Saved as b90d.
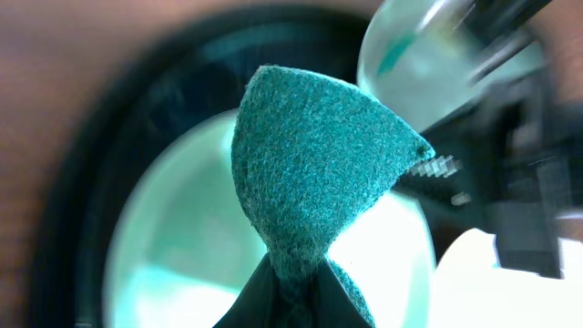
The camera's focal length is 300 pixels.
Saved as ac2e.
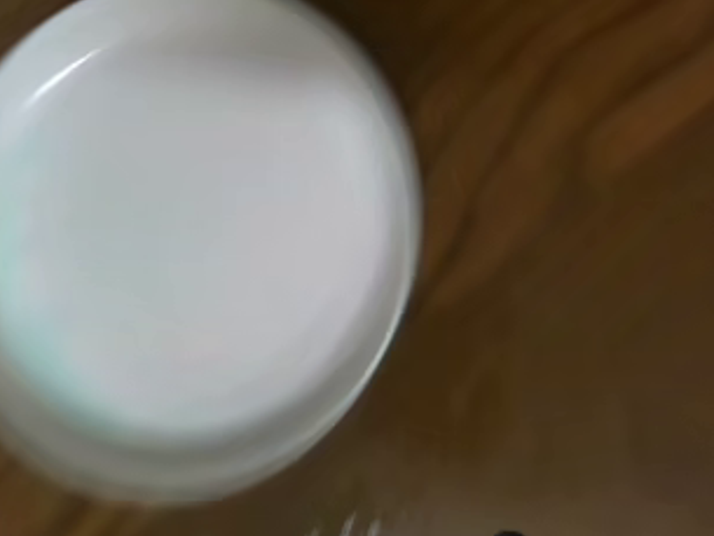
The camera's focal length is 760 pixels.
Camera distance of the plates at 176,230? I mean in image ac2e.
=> ~0.288 m
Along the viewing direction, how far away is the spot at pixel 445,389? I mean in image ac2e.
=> ~0.277 m
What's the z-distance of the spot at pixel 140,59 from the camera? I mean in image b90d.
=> ~0.183 m
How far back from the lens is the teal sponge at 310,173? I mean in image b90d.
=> ~0.080 m
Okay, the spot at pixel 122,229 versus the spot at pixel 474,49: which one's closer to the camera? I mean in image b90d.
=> The spot at pixel 474,49
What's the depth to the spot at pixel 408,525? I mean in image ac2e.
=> ~0.275 m
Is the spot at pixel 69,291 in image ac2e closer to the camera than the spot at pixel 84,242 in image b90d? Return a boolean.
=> False
